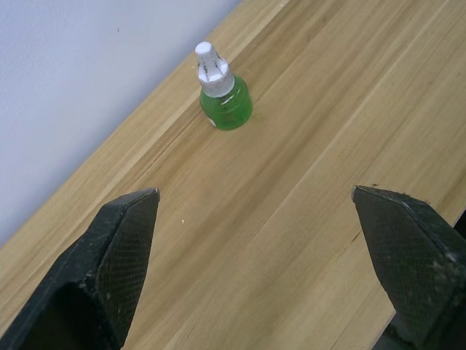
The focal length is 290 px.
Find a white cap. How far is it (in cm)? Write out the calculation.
Position in the image: (215, 76)
Edge pixels: (198, 75), (226, 62)
Span in the image = √((226 − 198)² + (75 − 62)²) = 31 px
Actual span ≈ 2.5 cm
Distance = focal length × actual span ÷ span in the image = 290 × 2.5 ÷ 31 = 23.4 cm
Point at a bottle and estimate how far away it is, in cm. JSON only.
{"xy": [226, 98], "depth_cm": 24.0}
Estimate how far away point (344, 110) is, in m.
0.241
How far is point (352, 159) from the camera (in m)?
0.223
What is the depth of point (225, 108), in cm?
24.5
